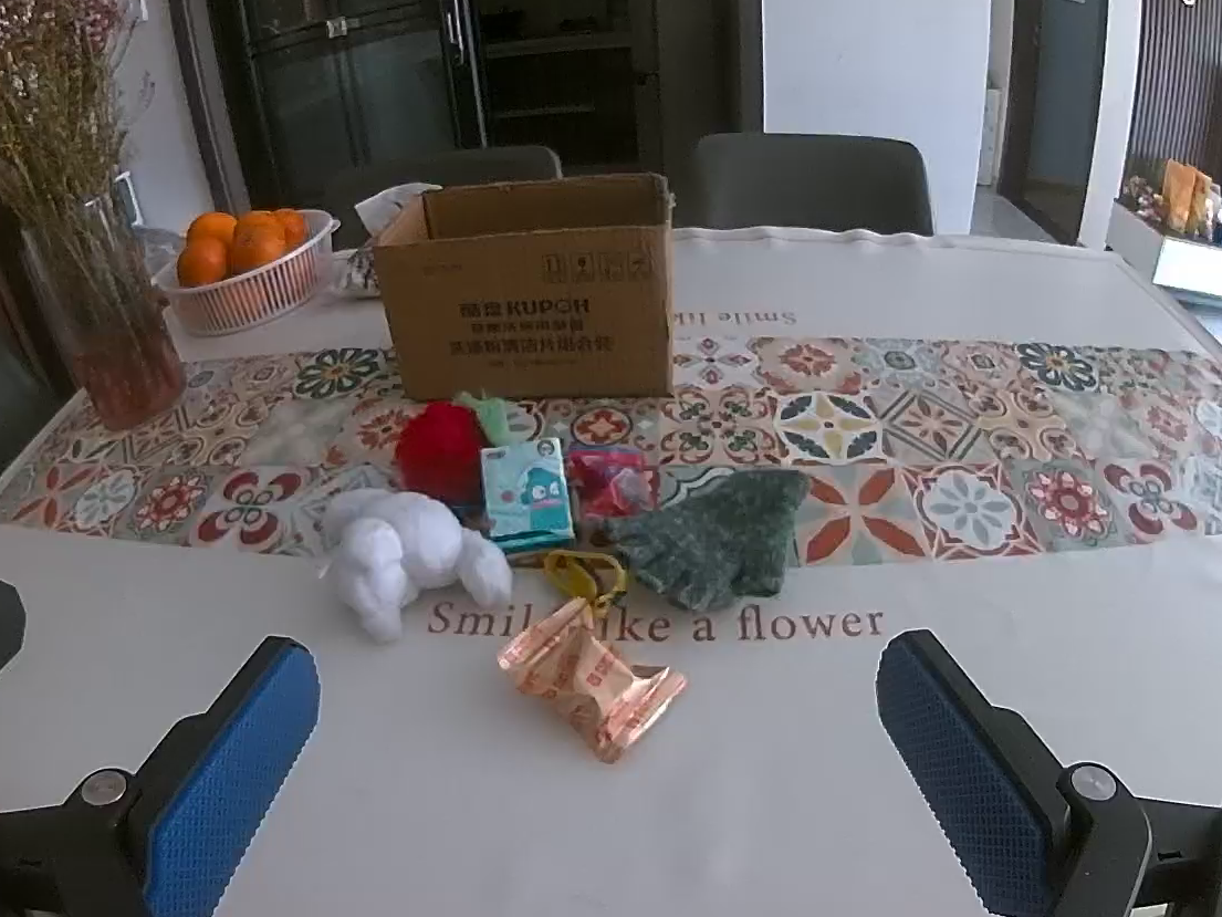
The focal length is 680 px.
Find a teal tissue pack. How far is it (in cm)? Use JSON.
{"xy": [526, 497], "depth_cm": 42.6}
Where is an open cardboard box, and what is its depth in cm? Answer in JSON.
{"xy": [530, 318], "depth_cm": 52.4}
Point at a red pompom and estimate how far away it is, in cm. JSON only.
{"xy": [441, 447], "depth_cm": 44.9}
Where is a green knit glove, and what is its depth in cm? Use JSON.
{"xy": [714, 539], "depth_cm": 40.2}
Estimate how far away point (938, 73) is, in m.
1.36
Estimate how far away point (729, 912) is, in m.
0.25
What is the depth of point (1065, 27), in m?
2.40
